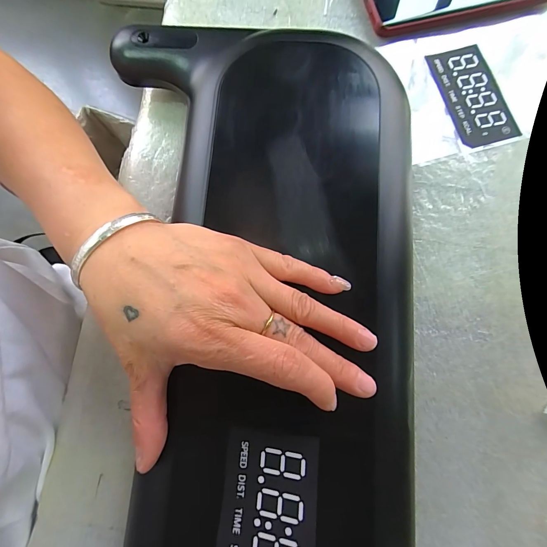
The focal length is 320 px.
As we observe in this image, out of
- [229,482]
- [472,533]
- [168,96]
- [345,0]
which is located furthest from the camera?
[345,0]

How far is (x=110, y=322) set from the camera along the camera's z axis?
155mm

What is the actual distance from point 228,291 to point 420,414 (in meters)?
0.162

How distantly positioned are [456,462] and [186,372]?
18.5cm

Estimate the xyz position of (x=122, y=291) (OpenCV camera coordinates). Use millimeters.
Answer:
(-72, 8, 150)

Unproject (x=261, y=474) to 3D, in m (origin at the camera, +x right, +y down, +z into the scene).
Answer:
(-0.006, 0.107, 0.168)

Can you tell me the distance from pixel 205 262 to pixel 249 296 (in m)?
0.028

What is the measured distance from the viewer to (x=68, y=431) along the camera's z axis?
0.214 m

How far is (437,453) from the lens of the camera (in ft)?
0.685

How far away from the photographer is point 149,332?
0.485 feet

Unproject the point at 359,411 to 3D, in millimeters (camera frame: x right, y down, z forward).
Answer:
(47, 76, 173)

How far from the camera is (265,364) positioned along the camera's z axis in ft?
0.457

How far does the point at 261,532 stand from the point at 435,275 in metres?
0.194

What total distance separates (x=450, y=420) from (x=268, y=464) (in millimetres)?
129

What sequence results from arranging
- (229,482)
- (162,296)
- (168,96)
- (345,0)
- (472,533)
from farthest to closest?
(345,0)
(168,96)
(472,533)
(229,482)
(162,296)

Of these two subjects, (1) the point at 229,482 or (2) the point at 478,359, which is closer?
(1) the point at 229,482

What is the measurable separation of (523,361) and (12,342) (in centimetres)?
33.9

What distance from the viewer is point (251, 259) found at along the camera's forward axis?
0.556 ft

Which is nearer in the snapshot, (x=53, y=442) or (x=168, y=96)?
(x=53, y=442)

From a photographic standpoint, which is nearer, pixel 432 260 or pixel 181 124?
pixel 432 260

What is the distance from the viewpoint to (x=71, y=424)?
0.215 meters

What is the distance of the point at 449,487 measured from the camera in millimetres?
204

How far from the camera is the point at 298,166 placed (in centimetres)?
20.5
